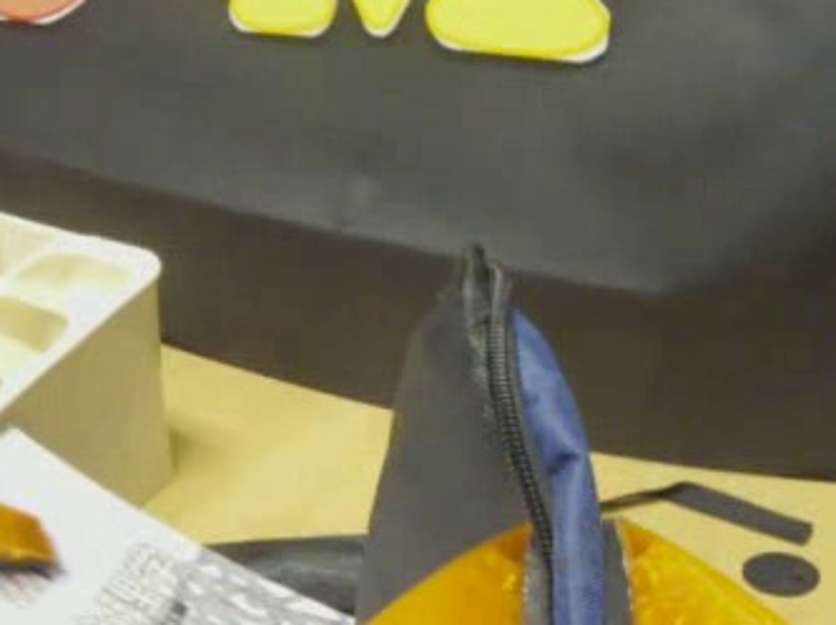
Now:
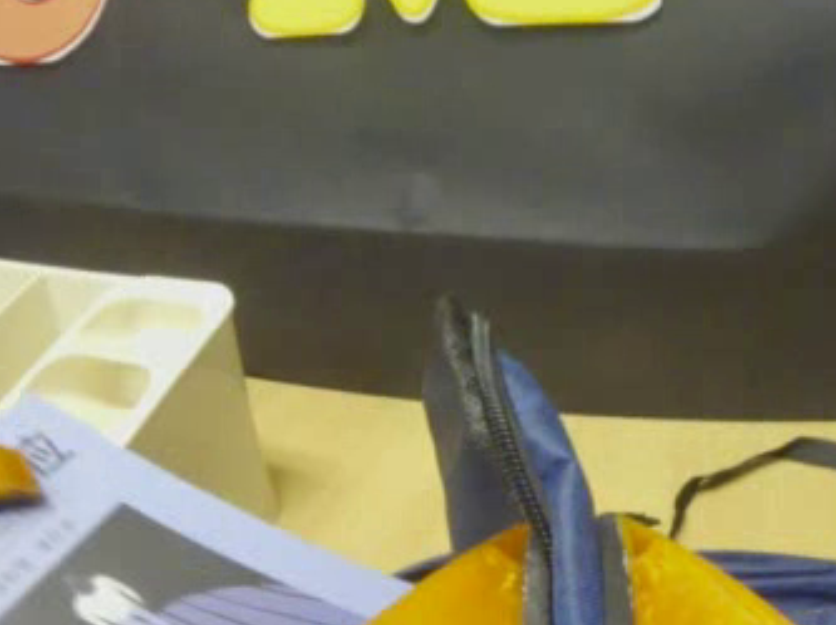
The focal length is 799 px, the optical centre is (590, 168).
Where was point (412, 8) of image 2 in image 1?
[377, 22]
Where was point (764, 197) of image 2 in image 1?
[674, 244]
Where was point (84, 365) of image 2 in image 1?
[12, 307]
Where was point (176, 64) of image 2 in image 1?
[157, 43]
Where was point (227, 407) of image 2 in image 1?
[137, 368]
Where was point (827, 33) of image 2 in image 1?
[758, 94]
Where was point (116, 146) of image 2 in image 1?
[90, 116]
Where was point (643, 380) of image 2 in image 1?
hidden
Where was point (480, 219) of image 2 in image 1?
[407, 230]
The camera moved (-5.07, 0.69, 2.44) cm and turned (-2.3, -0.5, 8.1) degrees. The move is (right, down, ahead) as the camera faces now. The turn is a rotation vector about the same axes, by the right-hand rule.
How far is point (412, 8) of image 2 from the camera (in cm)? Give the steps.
Match in image 1: (377, 22)
Lens distortion: too large to triangulate
Depth by eye ≈ 60.4 cm
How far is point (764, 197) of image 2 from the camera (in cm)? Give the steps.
Match in image 1: (674, 244)
Lens distortion: too large to triangulate
Depth by eye ≈ 56.2 cm
